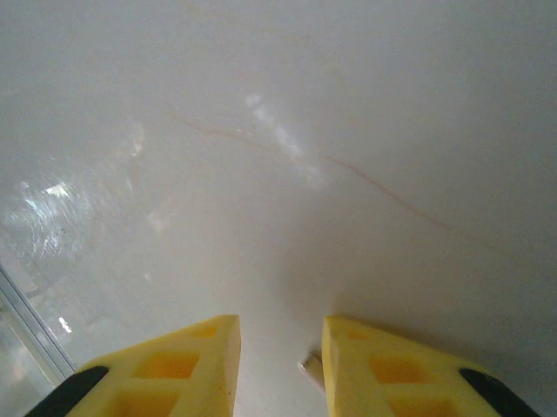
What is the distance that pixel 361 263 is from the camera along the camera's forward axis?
0.263ft

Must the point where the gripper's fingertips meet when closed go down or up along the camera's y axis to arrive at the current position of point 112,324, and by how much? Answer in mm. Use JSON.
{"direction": "down", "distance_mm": 25}

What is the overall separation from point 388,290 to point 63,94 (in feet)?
0.41

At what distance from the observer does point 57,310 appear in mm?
212

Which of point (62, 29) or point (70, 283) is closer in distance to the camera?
point (62, 29)

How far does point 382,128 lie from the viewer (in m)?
0.07

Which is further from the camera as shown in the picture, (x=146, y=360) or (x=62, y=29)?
(x=62, y=29)

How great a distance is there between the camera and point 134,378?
60mm

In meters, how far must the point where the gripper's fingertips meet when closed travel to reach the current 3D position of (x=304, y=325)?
0.008

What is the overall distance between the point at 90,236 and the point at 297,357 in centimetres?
10.5

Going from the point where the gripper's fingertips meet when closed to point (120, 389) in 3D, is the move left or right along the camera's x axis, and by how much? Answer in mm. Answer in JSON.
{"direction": "left", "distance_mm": 28}

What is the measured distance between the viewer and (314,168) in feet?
0.25

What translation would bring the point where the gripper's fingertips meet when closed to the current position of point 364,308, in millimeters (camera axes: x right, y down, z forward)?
(20, -9, -9)

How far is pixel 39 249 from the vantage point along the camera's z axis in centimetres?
18.9

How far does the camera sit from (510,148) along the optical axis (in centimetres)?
5.6

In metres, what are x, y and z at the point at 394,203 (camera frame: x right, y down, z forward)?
(0.024, -0.001, 0.071)

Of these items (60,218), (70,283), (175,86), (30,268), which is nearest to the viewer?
(175,86)

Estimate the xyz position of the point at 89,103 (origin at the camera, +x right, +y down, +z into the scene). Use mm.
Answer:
(-63, -35, 114)

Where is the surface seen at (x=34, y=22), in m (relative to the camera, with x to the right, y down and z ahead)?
(-0.081, -0.062, 0.113)

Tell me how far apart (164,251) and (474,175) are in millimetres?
100

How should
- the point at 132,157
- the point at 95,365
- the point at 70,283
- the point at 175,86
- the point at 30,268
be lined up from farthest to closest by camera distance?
the point at 30,268 > the point at 70,283 > the point at 132,157 > the point at 175,86 > the point at 95,365

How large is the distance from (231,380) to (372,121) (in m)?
0.07

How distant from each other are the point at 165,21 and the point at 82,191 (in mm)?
85

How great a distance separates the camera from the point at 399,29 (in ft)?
0.19

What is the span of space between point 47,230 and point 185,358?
0.14 m

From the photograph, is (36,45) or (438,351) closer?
(438,351)

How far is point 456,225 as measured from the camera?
65 mm
